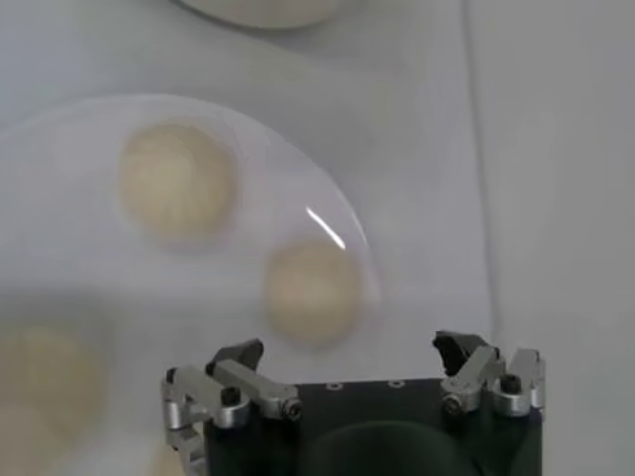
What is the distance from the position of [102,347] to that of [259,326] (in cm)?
11.0

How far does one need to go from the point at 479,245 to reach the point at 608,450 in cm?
22.6

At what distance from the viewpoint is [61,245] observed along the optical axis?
0.284 meters

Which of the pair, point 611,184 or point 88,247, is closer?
point 88,247

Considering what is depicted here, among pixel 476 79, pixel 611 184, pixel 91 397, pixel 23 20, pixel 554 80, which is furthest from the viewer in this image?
pixel 476 79

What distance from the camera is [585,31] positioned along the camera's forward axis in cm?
40.4

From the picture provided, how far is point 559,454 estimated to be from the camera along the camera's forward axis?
1.222 feet

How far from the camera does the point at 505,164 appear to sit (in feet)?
1.556

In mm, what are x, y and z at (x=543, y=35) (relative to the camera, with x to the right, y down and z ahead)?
(240, -214, 445)

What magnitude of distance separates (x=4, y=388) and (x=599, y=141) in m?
0.493

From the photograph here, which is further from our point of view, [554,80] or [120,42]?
[554,80]

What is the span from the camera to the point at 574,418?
1.199ft

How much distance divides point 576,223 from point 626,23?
18.0 cm

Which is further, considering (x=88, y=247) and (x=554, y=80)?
(x=554, y=80)

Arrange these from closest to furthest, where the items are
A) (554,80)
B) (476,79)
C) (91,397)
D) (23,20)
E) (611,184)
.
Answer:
(91,397) → (23,20) → (611,184) → (554,80) → (476,79)

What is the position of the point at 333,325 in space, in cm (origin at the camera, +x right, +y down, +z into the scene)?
(1.4, 7.5, 36.5)

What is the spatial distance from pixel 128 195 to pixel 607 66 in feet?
1.394

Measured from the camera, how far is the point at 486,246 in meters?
0.484

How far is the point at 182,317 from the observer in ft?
1.024

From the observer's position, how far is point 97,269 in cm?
29.2

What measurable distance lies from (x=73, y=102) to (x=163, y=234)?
0.115 m

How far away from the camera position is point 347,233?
38.2 cm

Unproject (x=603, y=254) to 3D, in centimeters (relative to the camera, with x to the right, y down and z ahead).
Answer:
(25.0, 1.4, 36.3)
